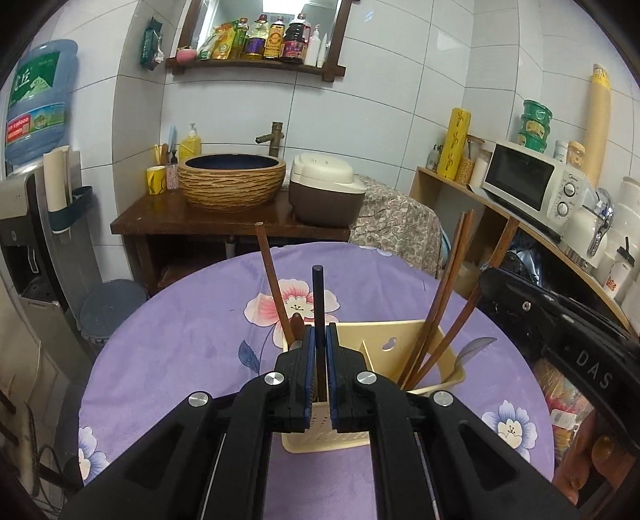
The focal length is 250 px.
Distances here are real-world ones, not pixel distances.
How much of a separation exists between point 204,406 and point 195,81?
1.167m

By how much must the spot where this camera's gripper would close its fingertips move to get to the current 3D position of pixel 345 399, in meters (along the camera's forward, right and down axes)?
(-0.060, 0.008, 0.007)

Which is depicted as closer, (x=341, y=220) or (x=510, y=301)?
(x=510, y=301)

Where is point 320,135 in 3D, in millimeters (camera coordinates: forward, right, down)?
(982, -4, -596)

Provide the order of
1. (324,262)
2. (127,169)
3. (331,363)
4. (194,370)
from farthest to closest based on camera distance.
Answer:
(127,169), (324,262), (194,370), (331,363)

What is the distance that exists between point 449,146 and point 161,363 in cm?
124.4

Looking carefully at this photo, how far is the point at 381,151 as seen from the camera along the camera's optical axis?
3.527 ft

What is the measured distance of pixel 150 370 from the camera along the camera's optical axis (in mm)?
251

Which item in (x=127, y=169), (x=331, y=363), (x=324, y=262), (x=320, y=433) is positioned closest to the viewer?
(x=331, y=363)

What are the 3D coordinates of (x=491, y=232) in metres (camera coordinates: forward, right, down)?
(0.902, 0.764, -0.162)

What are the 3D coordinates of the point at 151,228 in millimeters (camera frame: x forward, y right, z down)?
(602, -510, -122)

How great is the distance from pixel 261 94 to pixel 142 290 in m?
0.904

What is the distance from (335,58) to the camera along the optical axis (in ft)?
2.471

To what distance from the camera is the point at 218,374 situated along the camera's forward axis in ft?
0.918

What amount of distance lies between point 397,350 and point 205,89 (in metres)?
1.134

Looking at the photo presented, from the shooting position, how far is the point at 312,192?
64.4 cm

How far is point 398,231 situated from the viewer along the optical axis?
0.761m

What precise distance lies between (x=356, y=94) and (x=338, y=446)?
1195 millimetres

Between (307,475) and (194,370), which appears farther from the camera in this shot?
(194,370)

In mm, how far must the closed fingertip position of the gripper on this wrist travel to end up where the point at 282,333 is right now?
247

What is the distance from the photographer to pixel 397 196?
0.767m

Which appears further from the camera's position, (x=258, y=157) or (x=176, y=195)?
(x=258, y=157)

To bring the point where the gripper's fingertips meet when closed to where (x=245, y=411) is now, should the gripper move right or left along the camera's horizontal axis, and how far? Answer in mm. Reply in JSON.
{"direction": "left", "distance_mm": 22}

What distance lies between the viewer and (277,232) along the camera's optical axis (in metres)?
0.698

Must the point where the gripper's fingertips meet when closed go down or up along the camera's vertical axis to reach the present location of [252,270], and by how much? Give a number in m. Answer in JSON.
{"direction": "up", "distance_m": 0.031}

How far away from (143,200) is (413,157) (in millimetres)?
1257

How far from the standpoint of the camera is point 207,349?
0.306m
